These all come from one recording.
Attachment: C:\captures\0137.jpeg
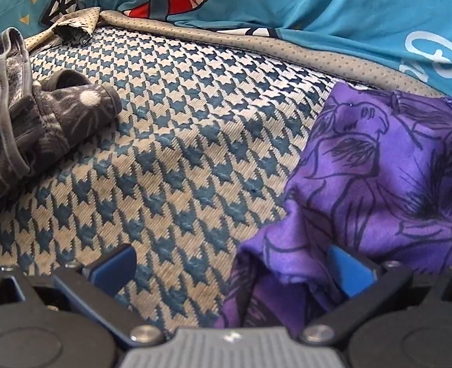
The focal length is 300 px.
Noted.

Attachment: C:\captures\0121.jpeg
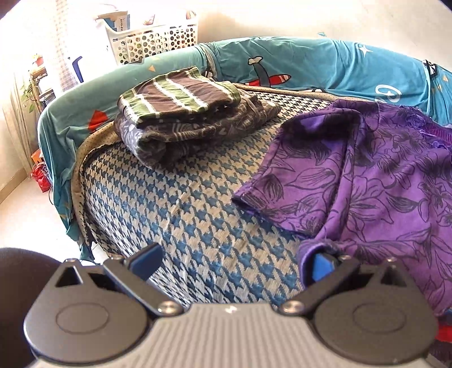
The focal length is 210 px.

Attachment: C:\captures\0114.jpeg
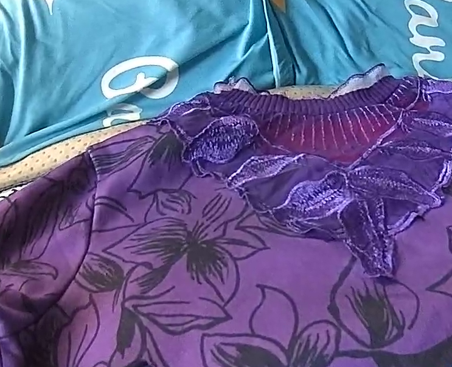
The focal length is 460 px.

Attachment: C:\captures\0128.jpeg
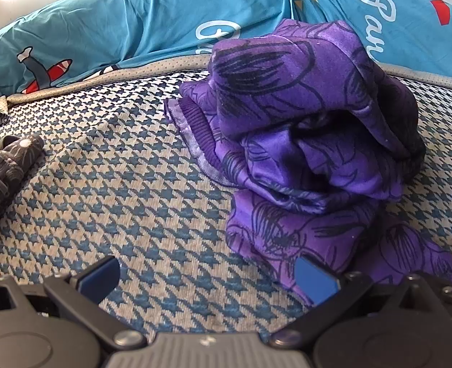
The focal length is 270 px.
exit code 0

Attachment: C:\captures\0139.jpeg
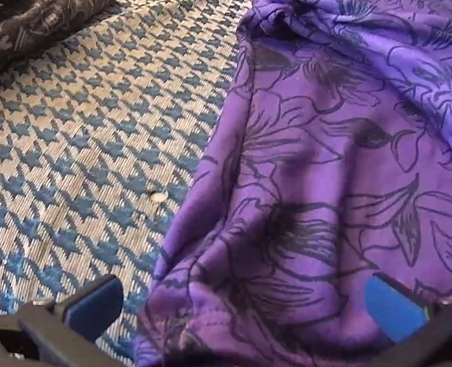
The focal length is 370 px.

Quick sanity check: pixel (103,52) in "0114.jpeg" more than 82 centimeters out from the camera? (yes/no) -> No
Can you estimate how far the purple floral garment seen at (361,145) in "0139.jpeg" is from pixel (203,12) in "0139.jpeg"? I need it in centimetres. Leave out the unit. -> 23.5
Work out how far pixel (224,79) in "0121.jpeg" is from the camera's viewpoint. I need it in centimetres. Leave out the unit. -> 64.6
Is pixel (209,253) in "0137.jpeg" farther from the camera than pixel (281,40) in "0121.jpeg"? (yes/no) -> No
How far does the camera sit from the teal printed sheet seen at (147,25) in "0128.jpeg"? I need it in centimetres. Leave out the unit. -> 38.9
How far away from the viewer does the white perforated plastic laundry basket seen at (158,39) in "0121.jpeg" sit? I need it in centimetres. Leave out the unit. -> 50.2
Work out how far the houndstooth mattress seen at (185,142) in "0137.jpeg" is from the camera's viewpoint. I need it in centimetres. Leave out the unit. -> 20.9
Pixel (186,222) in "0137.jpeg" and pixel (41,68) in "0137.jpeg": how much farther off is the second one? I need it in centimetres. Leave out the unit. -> 12.1
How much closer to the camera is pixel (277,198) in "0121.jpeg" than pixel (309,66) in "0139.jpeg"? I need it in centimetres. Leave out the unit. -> 4.3
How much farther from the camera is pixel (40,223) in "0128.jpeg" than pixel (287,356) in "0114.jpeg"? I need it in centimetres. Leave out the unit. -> 4.0
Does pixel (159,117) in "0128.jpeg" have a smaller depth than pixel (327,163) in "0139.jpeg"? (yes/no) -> No
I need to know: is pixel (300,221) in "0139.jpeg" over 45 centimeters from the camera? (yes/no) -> No
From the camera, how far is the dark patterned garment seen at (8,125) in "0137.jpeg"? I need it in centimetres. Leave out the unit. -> 15.7
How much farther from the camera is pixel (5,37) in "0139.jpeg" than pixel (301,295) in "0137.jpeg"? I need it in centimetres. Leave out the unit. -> 10.1
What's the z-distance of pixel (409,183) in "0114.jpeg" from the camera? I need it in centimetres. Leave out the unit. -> 29.6
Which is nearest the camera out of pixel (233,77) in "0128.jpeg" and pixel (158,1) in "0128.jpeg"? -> pixel (233,77) in "0128.jpeg"
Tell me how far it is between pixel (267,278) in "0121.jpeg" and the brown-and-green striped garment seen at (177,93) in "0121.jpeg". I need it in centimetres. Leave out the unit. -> 32.4
